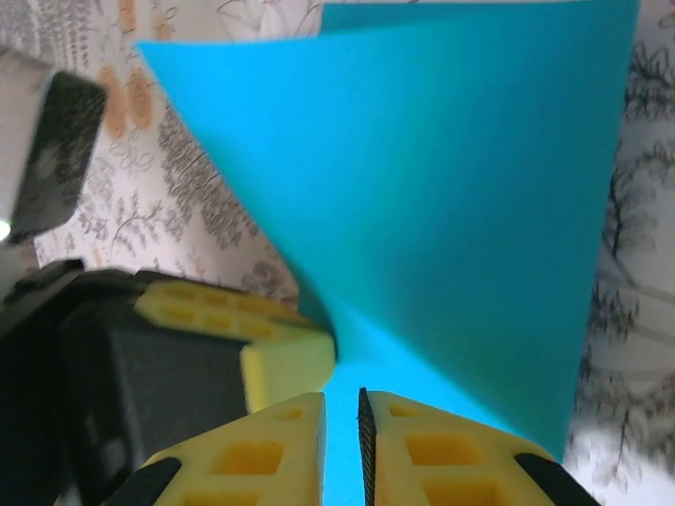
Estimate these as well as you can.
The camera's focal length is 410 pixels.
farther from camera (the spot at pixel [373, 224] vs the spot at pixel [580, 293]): The spot at pixel [373, 224]
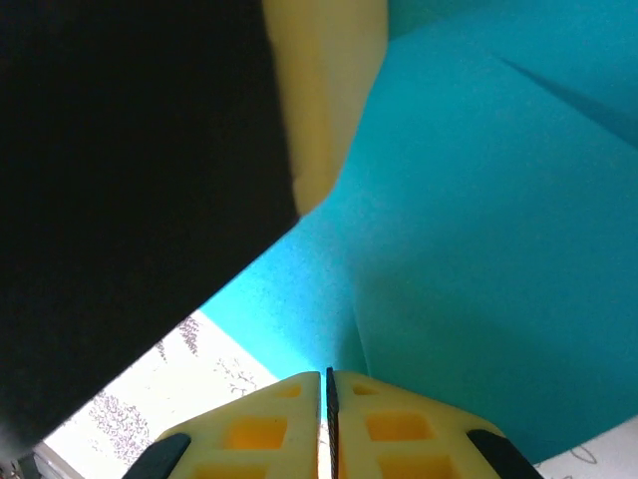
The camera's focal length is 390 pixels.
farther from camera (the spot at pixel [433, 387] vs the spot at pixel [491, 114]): The spot at pixel [433, 387]
